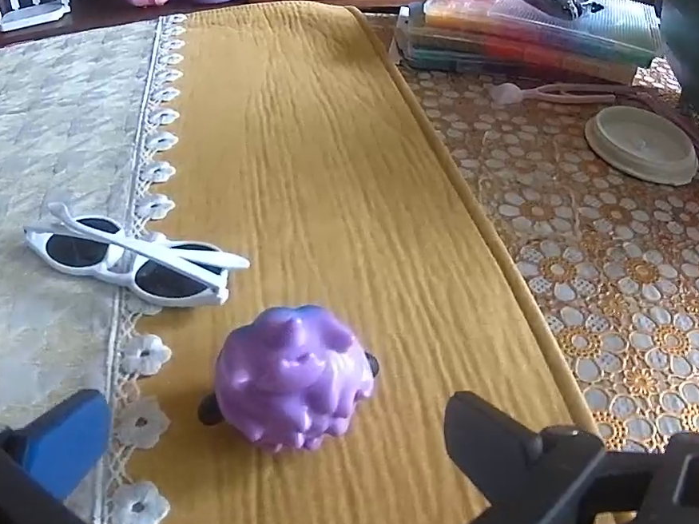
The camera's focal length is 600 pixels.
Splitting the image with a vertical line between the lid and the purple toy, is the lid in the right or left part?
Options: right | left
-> right
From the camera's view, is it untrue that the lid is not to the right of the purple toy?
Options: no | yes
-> yes
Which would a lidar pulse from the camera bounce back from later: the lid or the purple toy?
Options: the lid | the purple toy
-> the lid
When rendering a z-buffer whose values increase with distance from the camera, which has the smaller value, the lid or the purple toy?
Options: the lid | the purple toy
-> the purple toy
